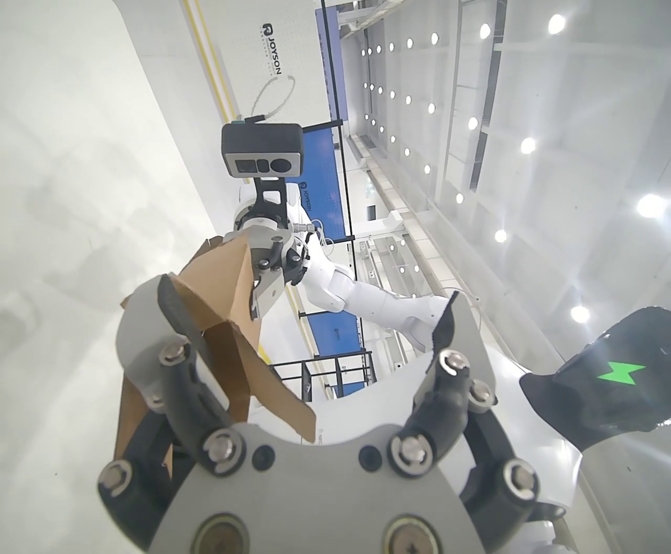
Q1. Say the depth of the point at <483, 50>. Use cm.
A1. 358.7 centimeters or so.

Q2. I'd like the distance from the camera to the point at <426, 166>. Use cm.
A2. Approximately 558.9 centimeters.

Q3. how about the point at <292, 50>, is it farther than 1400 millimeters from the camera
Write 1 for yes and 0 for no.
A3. 1

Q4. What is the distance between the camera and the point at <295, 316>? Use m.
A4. Roughly 4.185 meters from the viewpoint.

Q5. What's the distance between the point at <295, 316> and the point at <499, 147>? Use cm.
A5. I get 422.3 centimeters.

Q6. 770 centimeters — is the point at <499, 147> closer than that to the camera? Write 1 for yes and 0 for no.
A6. 1

